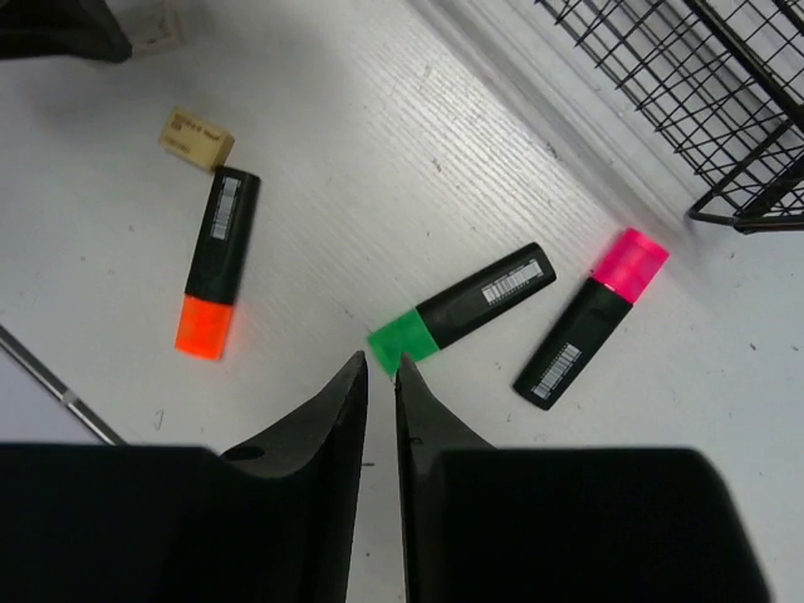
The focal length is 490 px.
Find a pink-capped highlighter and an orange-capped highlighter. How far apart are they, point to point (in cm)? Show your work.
Pink-capped highlighter: pixel (635, 258), depth ≈ 25.1 cm
Orange-capped highlighter: pixel (219, 258), depth ≈ 26.4 cm
Difference across the image ≈ 21.8 cm
Depth difference = 26.4 - 25.1 = 1.3 cm
Total distance = √(difference across the image² + depth difference²) = √(21.8² + 1.3²) = 21.8 cm
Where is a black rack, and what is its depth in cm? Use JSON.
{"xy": [712, 69], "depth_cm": 24.8}
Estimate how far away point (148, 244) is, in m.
0.281
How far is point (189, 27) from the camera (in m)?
0.264
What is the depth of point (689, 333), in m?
0.267
